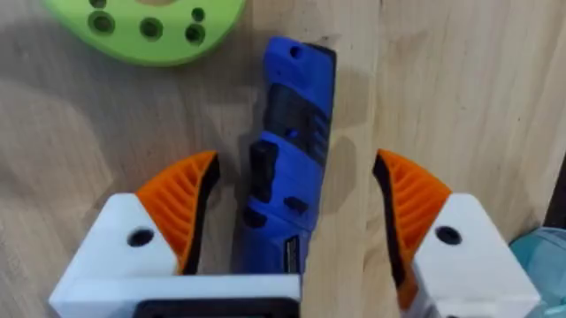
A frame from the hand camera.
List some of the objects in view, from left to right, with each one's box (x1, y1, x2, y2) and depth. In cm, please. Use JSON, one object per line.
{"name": "green plastic disc", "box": [46, 0, 245, 66], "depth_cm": 14.6}
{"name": "teal transparent container", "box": [510, 228, 566, 318], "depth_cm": 38.8}

